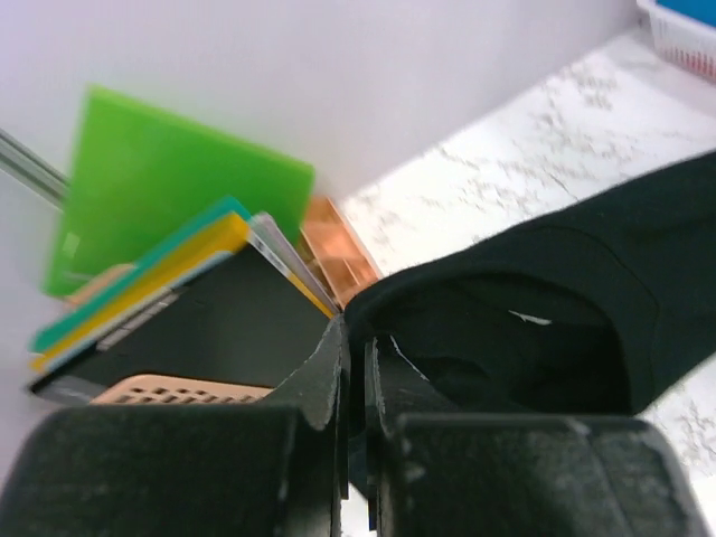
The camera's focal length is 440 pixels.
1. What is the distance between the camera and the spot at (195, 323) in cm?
40.9
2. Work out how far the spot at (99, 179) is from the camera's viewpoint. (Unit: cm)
51.5
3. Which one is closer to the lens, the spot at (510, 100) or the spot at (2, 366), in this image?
spot at (2, 366)
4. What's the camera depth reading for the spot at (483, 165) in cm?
74.3
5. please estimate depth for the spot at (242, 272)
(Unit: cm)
39.9
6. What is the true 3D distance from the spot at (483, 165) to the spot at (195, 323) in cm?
54.2
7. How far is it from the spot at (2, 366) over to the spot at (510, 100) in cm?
82.2
